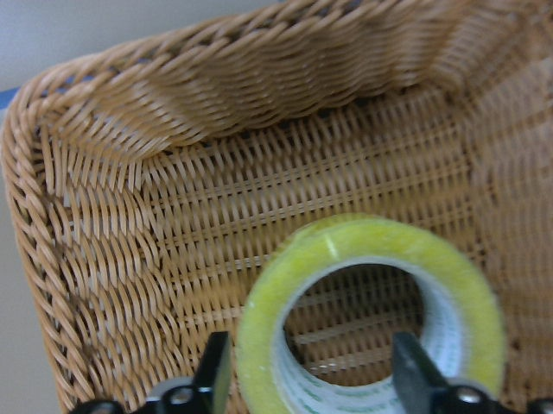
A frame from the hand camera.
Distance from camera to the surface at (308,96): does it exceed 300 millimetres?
No
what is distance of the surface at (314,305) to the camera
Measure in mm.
224 millimetres
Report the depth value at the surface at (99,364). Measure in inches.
7.4 inches
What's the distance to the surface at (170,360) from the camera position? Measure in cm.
21.7 centimetres
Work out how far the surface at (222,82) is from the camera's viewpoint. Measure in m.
0.177 metres
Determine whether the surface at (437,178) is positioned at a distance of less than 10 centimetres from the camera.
No
